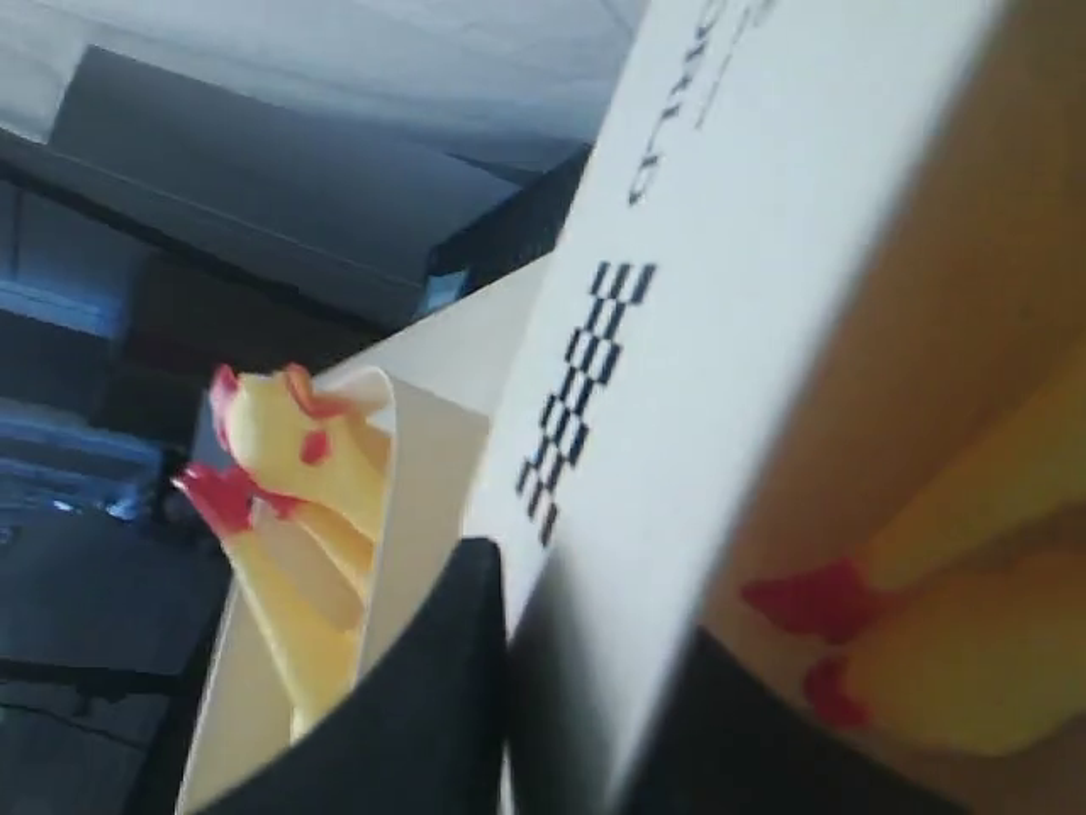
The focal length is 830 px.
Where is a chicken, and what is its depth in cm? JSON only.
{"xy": [971, 666], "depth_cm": 15.0}
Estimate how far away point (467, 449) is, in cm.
31.5
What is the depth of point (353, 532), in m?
0.423
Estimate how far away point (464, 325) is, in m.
0.653
